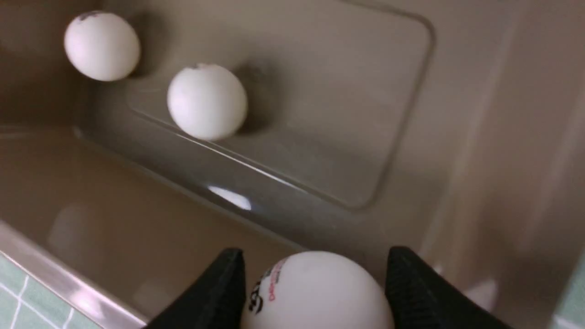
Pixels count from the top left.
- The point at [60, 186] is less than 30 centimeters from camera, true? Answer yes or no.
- Yes
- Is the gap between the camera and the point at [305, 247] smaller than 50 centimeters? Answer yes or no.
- Yes
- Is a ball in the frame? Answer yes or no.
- Yes
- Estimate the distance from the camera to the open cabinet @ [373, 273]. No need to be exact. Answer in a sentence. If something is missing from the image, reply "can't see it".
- can't see it
